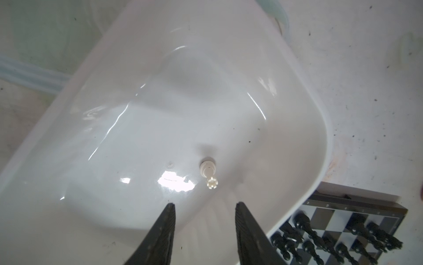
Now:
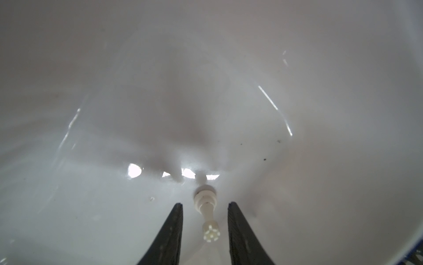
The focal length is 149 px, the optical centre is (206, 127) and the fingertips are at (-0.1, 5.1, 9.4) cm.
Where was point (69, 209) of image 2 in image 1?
[113, 164]
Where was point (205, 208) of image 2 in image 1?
[208, 171]
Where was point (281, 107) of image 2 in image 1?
[260, 106]
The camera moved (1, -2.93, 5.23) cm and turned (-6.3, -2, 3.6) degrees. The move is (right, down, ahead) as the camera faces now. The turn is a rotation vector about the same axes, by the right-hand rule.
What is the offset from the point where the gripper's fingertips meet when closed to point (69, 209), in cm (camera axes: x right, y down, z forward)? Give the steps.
Same point in image 1: (113, 164)
Lens distortion: small
With the camera's turn undone = (113, 164) rotated by (6.3, 2, -3.6) degrees = (124, 152)
Disparity in y = 152 - 209 = -57 px
Pixels from centre = 152 - 127 = 25 px
Depth = (focal length * move down - pixels from centre * move ahead) / disparity = (149 * (-2.93) - 25 * 5.23) / (-57) = (-436.57 - 130.75) / (-57) = -567.32 / (-57) = 10.0 cm
Right of the camera ≈ -9.2 cm
Down from the camera ≈ 5.1 cm
From the fingertips = (right, down, depth) - fingertips = (-9.2, 5.1, 10.0) - (-0.1, 5.1, 9.4) = (-9.1, 0.0, 0.6) cm
Between the fingers? no
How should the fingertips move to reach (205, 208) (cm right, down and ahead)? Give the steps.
Same point in image 1: (208, 171)
Lens distortion: small
With the camera's turn undone = (208, 171) rotated by (6.3, 2, -3.6) degrees = (215, 153)
Disparity in y = 153 - 208 = -55 px
Pixels from centre = 153 - 127 = 26 px
Depth = (focal length * move down - pixels from centre * move ahead) / disparity = (149 * (-2.93) - 26 * 5.23) / (-55) = (-436.57 - 135.98) / (-55) = -572.55 / (-55) = 10.4 cm
Right of the camera ≈ 0.0 cm
Down from the camera ≈ 5.3 cm
From the fingertips = (right, down, depth) - fingertips = (0.0, 5.3, 10.4) - (-0.1, 5.1, 9.4) = (0.1, 0.2, 1.0) cm
Between the fingers? maybe
